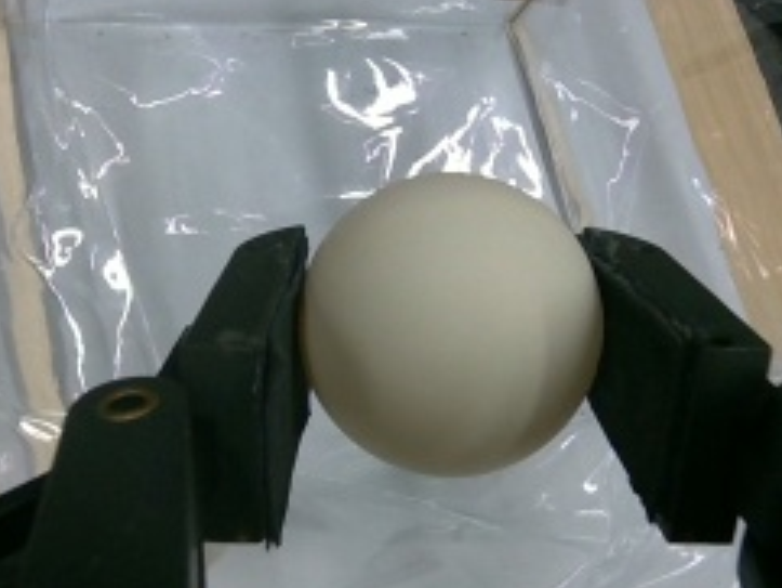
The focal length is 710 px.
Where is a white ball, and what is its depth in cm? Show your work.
Position in the image: (449, 319)
Edges: (303, 324), (601, 324)
Size in pixels = 601 − 303 = 298 px
Actual size ≈ 3.7 cm
Depth = focal length × actual size / size in pixels = 710 × 3.7 / 298 = 8.8 cm
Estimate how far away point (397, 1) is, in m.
0.35
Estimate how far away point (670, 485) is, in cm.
7.6
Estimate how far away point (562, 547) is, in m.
0.29
